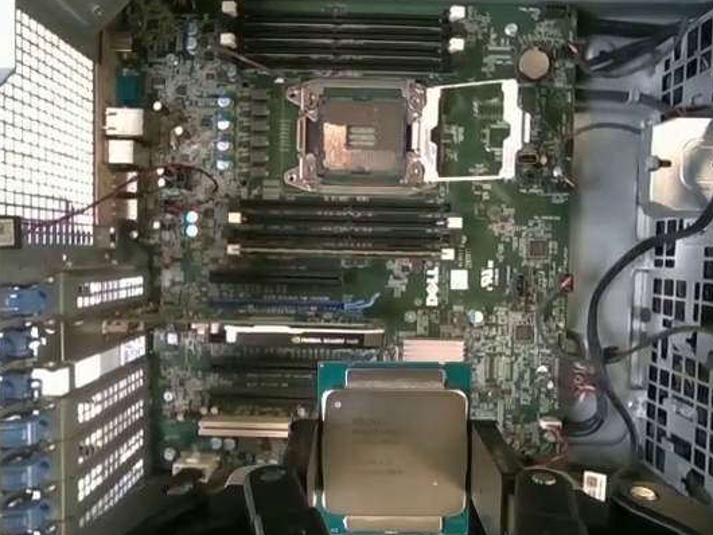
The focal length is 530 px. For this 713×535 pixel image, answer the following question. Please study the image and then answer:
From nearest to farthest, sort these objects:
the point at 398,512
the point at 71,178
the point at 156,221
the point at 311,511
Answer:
the point at 311,511 < the point at 398,512 < the point at 71,178 < the point at 156,221

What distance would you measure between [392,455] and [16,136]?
228mm

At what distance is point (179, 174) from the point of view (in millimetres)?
351

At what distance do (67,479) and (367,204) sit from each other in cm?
23.4

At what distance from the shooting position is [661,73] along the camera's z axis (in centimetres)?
37.2

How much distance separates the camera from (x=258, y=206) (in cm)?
35.5

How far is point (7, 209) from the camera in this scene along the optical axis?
0.241m

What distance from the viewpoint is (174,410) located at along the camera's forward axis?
0.365m

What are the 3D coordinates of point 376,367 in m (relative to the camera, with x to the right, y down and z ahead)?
(0.006, 0.031, 0.163)

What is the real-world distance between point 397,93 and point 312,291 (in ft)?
0.476

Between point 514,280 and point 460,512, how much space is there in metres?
0.233

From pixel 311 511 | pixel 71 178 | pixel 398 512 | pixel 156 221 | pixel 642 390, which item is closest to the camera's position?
pixel 311 511

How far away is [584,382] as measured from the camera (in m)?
0.364

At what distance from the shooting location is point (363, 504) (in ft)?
0.512

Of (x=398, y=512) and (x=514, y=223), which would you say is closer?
(x=398, y=512)

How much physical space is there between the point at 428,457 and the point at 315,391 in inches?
8.61

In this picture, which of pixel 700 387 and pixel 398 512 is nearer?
pixel 398 512

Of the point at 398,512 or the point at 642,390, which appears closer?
the point at 398,512

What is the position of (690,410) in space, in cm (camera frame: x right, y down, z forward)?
(20.7, 8.9, 32.5)

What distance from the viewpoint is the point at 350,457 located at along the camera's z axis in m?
0.156

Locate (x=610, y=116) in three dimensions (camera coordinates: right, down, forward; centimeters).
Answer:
(18.0, -10.8, 37.8)

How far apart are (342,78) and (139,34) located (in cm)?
13.9

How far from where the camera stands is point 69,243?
293mm
